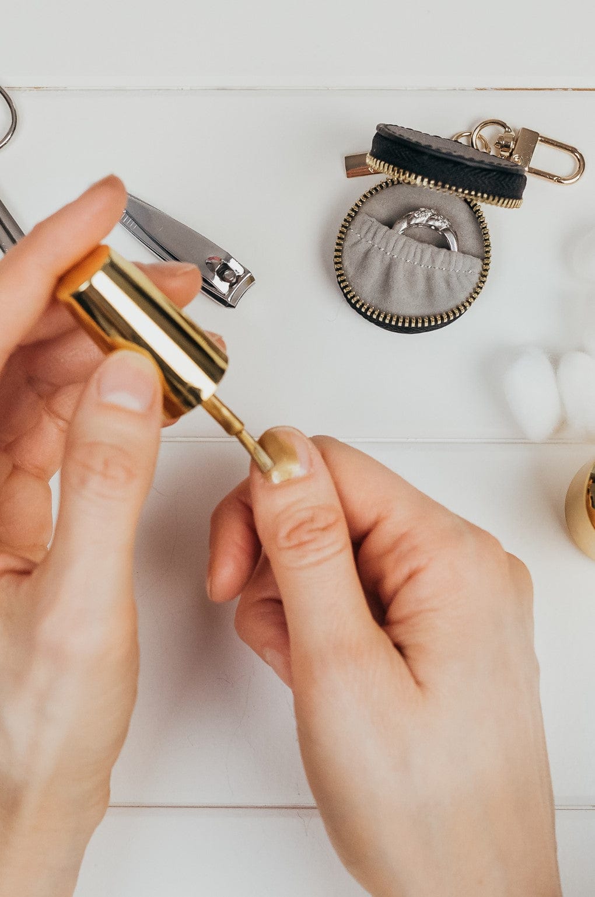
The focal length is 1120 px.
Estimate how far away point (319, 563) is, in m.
0.278
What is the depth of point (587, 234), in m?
0.355
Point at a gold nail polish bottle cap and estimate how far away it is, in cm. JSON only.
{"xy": [143, 327], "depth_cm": 26.2}
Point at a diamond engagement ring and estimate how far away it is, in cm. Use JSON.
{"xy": [431, 223], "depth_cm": 34.9}
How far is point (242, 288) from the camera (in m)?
0.347
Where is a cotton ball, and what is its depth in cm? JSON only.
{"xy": [533, 395], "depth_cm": 33.7}
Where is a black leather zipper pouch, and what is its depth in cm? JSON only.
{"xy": [422, 229], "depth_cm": 35.0}
